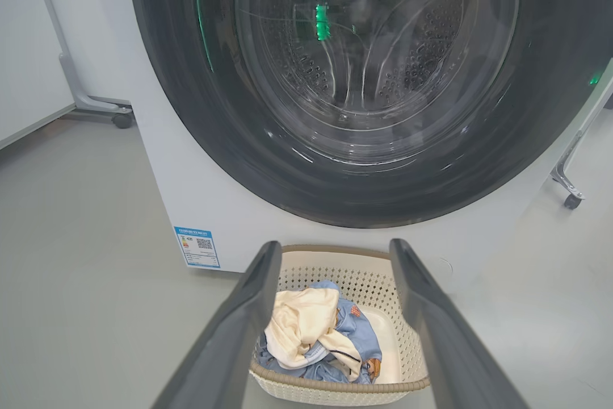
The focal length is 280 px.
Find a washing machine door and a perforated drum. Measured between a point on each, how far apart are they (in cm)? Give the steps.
Washing machine door: pixel (228, 153), depth ≈ 36.1 cm
Perforated drum: pixel (421, 62), depth ≈ 34.6 cm
Difference across the image ≈ 27.3 cm
Depth difference = 36.1 − 34.6 = 1.5 cm
Total distance = √(difference across the image² + depth difference²) = √(27.3² + 1.5²) = 27.3 cm
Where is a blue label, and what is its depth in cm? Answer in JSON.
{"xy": [196, 248], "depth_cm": 52.2}
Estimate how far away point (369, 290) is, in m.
0.535
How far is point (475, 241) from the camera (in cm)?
48.2
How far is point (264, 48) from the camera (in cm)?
32.1
